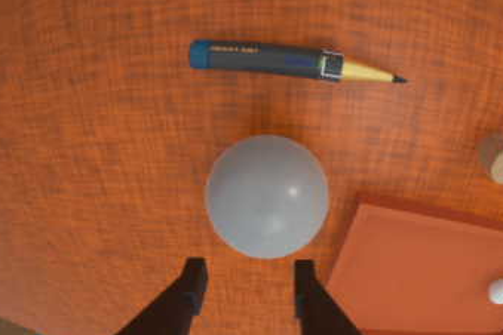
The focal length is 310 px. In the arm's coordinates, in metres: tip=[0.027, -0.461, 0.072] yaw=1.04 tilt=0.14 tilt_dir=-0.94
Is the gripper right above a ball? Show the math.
Ball: pixel (266, 196)
Spot straight below the gripper: (266, 182)
Gap right in the picture ≈ 0.000 m
Gap up in the picture ≈ -0.004 m
Picture right, in the arm's axes = (cos(yaw), sin(yaw)) = (cos(1.04), sin(1.04)) = (0.506, 0.862)
Picture up, in the arm's axes = (-sin(yaw), cos(yaw)) = (-0.862, 0.506)
Move = gap right × picture right + gap up × picture up = 0.000 × (0.506, 0.862) + (-0.004) × (-0.862, 0.506) = (0.003, -0.002) m
New position = tip + move = (0.027, -0.461) + (0.003, -0.002) = (0.030, -0.463) m
Length of the move = √(0.003² + (-0.002)²) = 0.004 m
Lined up (within 0.02 m)? 0.004 < 0.02, so yes
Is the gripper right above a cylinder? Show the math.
Cylinder: pixel (500, 157)
Spot straight below the gripper: (266, 182)
Gap right in the picture ≈ 0.134 m
Gap up in the picture ≈ 0.007 m
Picture right, in the arm's axes = (cos(yaw), sin(yaw)) = (cos(1.04), sin(1.04)) = (0.506, 0.862)
Picture up, in the arm's axes = (-sin(yaw), cos(yaw)) = (-0.862, 0.506)
Move = gap right × picture right + gap up × picture up = 0.134 × (0.506, 0.862) + 0.007 × (-0.862, 0.506) = (0.062, 0.119) m
New position = tip + move = (0.027, -0.461) + (0.062, 0.119) = (0.089, -0.342) m
Length of the move = √(0.062² + 0.119²) = 0.134 m
Lined up (within 0.02 m)? 0.134 ≥ 0.02, so no
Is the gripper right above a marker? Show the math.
Marker: pixel (284, 61)
Spot straight below the gripper: (266, 182)
Gap right in the picture ≈ 0.005 m
Gap up in the picture ≈ 0.046 m
Picture right, in the arm's axes = (cos(yaw), sin(yaw)) = (cos(1.04), sin(1.04)) = (0.506, 0.862)
Picture up, in the arm's axes = (-sin(yaw), cos(yaw)) = (-0.862, 0.506)
Move = gap right × picture right + gap up × picture up = 0.005 × (0.506, 0.862) + 0.046 × (-0.862, 0.506) = (-0.037, 0.028) m
New position = tip + move = (0.027, -0.461) + (-0.037, 0.028) = (-0.010, -0.433) m
Length of the move = √((-0.037)² + 0.028²) = 0.046 m
Lined up (within 0.02 m)? 0.046 ≥ 0.02, so no
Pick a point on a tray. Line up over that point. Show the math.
Tray: pixel (441, 272)
Spot straight below the gripper: (266, 182)
Gap right in the picture ≈ 0.142 m
Gap up in the picture ≈ -0.116 m
Picture right, in the arm's axes = (cos(yaw), sin(yaw)) = (cos(1.04), sin(1.04)) = (0.506, 0.862)
Picture up, in the arm's axes = (-sin(yaw), cos(yaw)) = (-0.862, 0.506)
Move = gap right × picture right + gap up × picture up = 0.142 × (0.506, 0.862) + (-0.116) × (-0.862, 0.506) = (0.172, 0.064) m
New position = tip + move = (0.027, -0.461) + (0.172, 0.064) = (0.199, -0.397) m
Length of the move = √(0.172² + 0.064²) = 0.184 m
Lined up before moving (within 0.02 m)? 0.184 ≥ 0.02, so no
